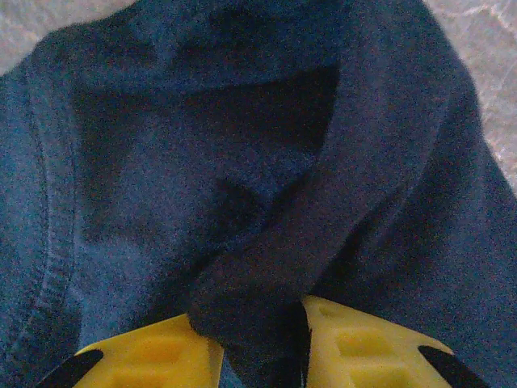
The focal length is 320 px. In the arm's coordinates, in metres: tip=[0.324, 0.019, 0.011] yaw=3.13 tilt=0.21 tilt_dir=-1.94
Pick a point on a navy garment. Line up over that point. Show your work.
Navy garment: pixel (242, 162)
Where the gripper would land: (258, 312)
Error right in the image: about -0.003 m
Error up in the image: about 0.045 m
Image right, in the arm's axes = (cos(yaw), sin(yaw)) = (cos(3.13), sin(3.13)) = (-1.000, 0.012)
Image up, in the arm's axes = (-sin(yaw), cos(yaw)) = (-0.012, -1.000)
Move = error right * image right + error up * image up = -0.003 * (-1.000, 0.012) + 0.045 * (-0.012, -1.000) = (0.002, -0.045) m
Goal = tip + move = (0.324, 0.019) + (0.002, -0.045) = (0.326, -0.026) m
Distance to move = sqrt(0.002^2 + (-0.045)^2) = 0.045 m
Already lined up (within 0.02 m)? 0.045 >= 0.02, so no
